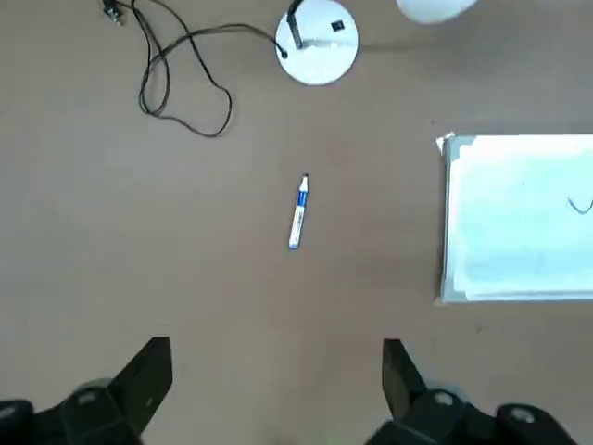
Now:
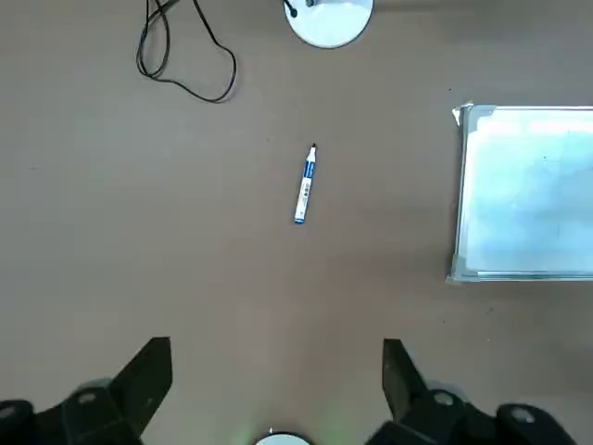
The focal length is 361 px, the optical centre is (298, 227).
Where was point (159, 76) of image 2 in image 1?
[160, 113]
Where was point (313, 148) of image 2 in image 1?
[305, 178]
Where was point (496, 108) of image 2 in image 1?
[476, 138]
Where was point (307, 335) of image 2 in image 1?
[302, 356]
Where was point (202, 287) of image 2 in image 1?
[201, 312]
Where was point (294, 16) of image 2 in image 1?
[284, 57]
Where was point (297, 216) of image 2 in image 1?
[292, 242]
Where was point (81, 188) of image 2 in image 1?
[86, 218]
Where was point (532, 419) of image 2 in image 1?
on the gripper
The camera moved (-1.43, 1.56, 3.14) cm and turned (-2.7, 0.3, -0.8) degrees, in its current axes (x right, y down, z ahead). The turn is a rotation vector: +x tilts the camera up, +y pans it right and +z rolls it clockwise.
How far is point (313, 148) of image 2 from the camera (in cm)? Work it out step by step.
Match in image 1: (305, 178)
Lens distortion: small
Corrected for the turn = (305, 178) rotated by (2.7, -0.3, 0.8) degrees = (304, 161)
Shift in y = 161 - 148 = 13 px
Pixels from centre = 161 - 227 = -66 px
Depth = (focal length × move down - pixels from centre × move ahead) / shift = (361 × 1.56 - (-66) × 3.14) / 13 = (563.16 - (-207.24)) / 13 = 770.4 / 13 = 59.3 cm
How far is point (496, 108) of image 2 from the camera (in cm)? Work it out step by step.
Match in image 1: (476, 138)
Lens distortion: small
Corrected for the turn = (476, 138) rotated by (2.7, -0.3, 0.8) degrees = (477, 123)
Shift in x = 477 - 496 = -19 px
Pixels from centre = 477 - 298 = 179 px
Depth = (focal length × move right - pixels from centre × move ahead) / shift = (361 × (-1.43) - 179 × 3.14) / (-19) = (-516.23 - 562.06) / (-19) = -1078.29 / (-19) = 56.8 cm
